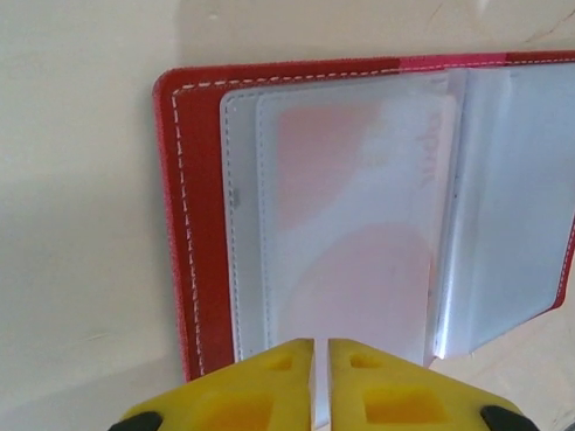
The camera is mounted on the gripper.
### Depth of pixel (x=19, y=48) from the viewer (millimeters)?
74 millimeters

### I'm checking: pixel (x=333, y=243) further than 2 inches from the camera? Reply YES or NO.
YES

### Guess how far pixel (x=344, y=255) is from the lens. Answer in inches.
4.4 inches

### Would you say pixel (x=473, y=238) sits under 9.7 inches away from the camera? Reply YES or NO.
YES

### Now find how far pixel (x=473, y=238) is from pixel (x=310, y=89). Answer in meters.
0.076 meters

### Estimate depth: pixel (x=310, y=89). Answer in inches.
3.7 inches

